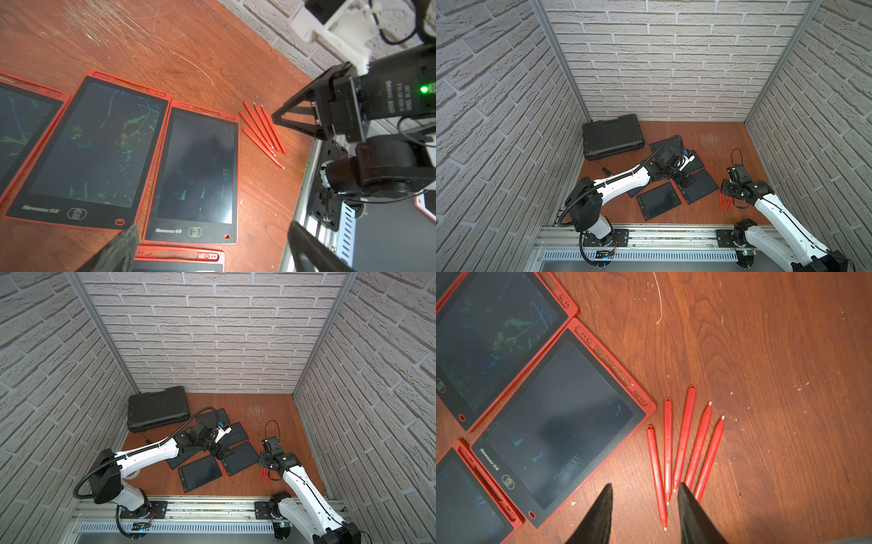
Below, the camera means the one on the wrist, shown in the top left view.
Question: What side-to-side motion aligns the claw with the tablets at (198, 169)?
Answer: 2.9 centimeters left or so.

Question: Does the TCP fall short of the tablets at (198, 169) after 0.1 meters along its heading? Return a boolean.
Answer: true

